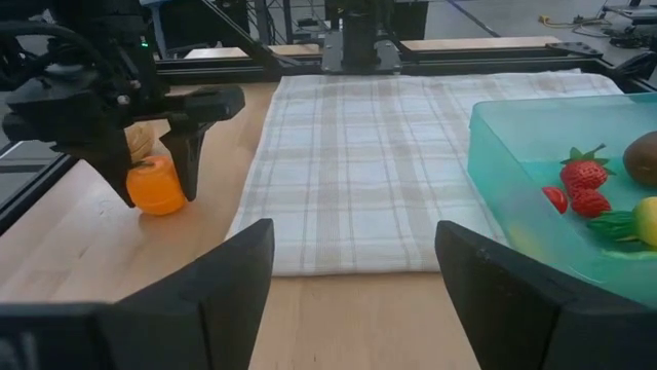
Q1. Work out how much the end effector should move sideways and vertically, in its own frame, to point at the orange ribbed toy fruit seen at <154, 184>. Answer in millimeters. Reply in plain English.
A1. The in-plane displacement from the gripper axis to the orange ribbed toy fruit seen at <154, 184> amounts to 163 millimeters left and 48 millimeters down.

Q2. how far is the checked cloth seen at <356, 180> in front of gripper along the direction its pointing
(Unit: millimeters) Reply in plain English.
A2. The approach-axis offset between the TCP and the checked cloth seen at <356, 180> is 222 millimeters.

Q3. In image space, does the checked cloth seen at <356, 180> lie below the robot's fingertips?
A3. No.

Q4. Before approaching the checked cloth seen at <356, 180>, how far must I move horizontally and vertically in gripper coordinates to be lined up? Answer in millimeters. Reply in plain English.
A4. The sideways and vertical offset from the gripper's axis to the checked cloth seen at <356, 180> is 19 millimeters right and 61 millimeters down.

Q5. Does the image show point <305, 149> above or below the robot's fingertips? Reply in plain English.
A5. In the image, point <305, 149> is above the robot's fingertips.

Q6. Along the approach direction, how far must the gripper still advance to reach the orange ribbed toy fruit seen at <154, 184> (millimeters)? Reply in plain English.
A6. In the pointing direction, the distance still to close between the jaws and the orange ribbed toy fruit seen at <154, 184> is 177 millimeters.

